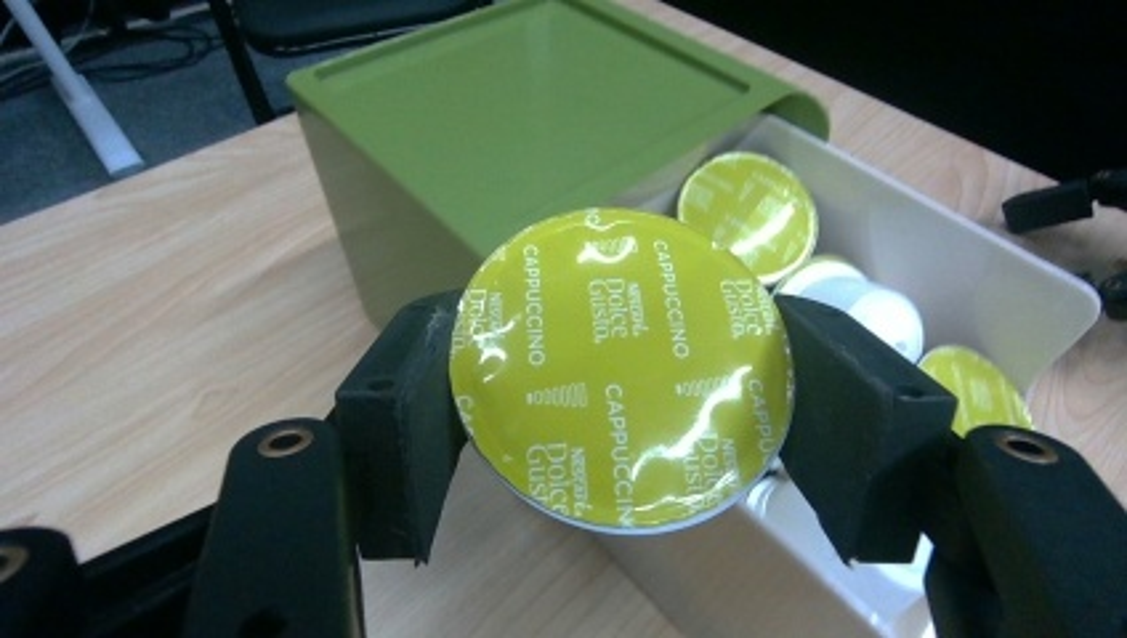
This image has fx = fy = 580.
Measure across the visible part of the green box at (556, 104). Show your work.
Real span ≈ 15.5 cm
Edges: (330, 201), (697, 45)
Span in pixels = √((697 − 330)² + (201 − 45)²) = 399 px
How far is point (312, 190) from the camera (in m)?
0.357
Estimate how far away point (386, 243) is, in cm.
20.4
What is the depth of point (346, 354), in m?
0.281
